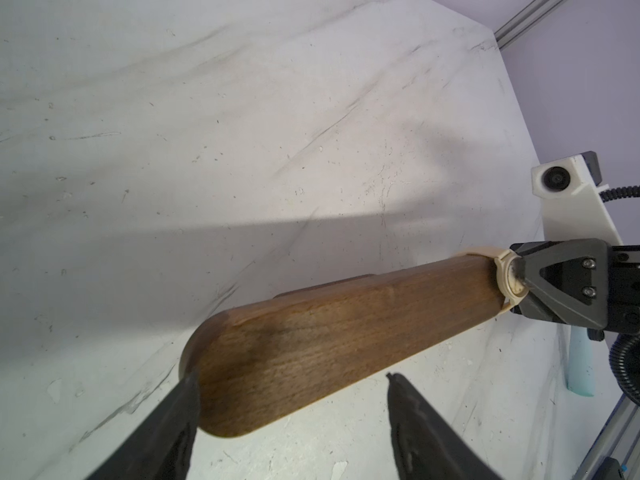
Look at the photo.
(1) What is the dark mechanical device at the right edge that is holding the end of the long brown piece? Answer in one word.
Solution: Gripper
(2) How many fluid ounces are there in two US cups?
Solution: There are 16 US fluid ounces in two US cups.
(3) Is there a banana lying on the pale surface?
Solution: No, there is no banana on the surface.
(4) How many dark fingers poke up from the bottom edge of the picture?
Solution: Two fingers
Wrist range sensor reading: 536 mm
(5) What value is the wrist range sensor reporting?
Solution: 536 mm
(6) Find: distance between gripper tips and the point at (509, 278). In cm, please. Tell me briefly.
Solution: Around 19.9 centimetres to the point at (509, 278).
